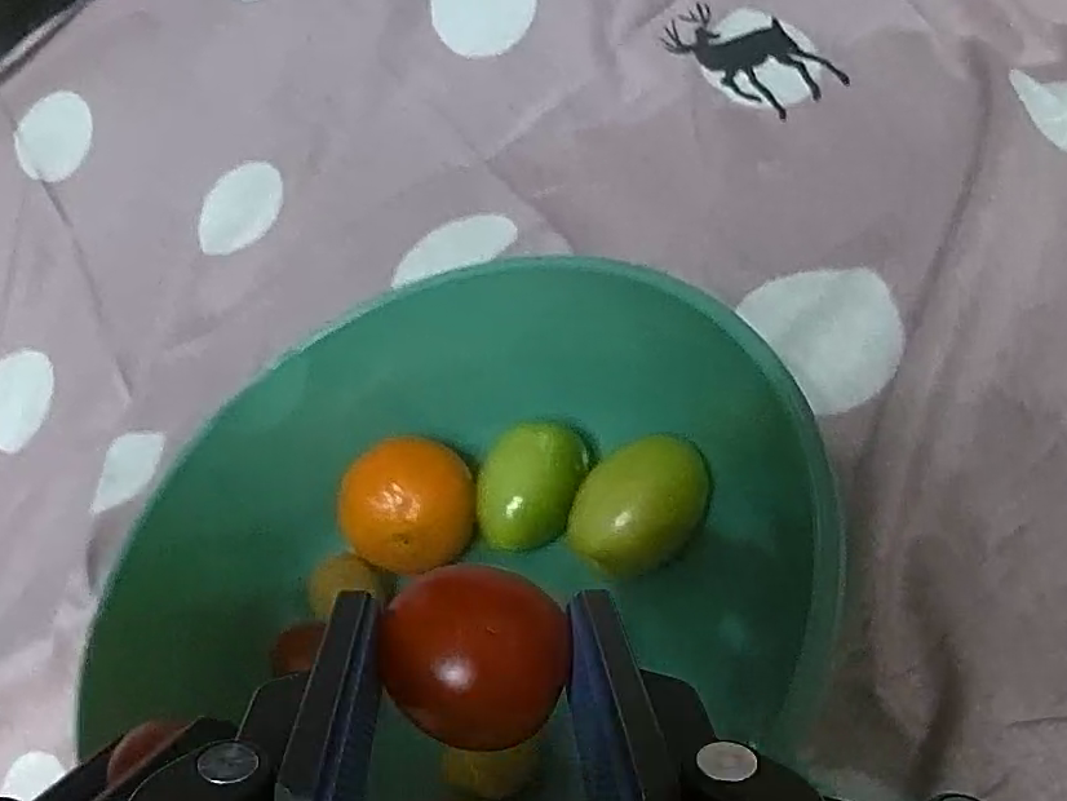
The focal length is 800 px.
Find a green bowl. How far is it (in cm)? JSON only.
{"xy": [618, 353], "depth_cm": 22.8}
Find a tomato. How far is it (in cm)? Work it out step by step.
Pixel: (474, 650)
Edges: (387, 612), (556, 697)
Apparent span = √((556 - 387)² + (697 - 612)²) = 189 px
Actual span ≈ 2.7 cm
Distance = focal length × actual span / apparent span = 800 × 2.7 / 189 = 11.4 cm
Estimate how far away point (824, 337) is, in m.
0.26
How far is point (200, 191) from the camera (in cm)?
48.9
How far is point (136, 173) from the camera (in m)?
0.49
